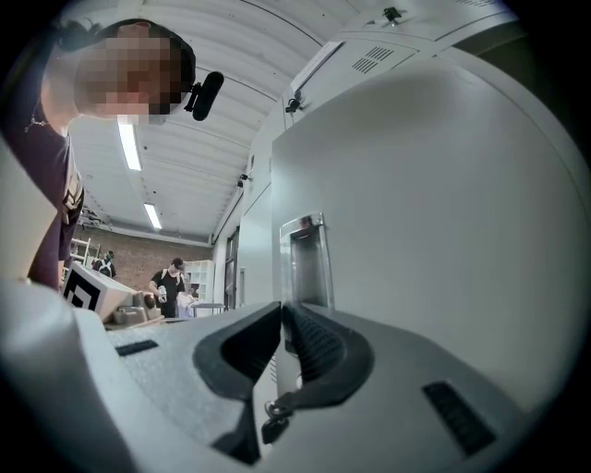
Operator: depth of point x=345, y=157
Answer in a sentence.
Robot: Point x=345, y=157 appears at a camera distance of 10.9 cm.
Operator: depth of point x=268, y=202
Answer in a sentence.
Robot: Point x=268, y=202 appears at a camera distance of 30.4 cm.
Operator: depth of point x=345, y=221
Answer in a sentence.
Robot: Point x=345, y=221 appears at a camera distance of 10.2 cm.
